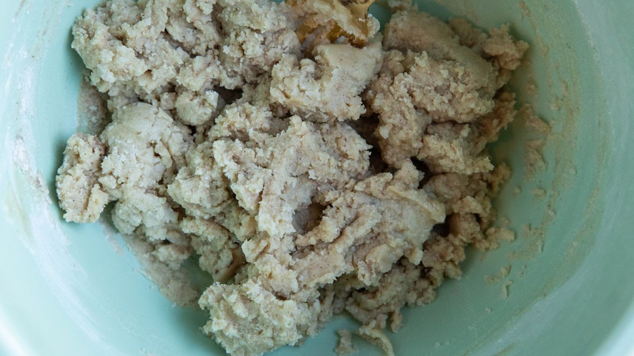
From the viewpoint of this photo, the crumbly dough near x=289, y=159 is 12.3 inches away.
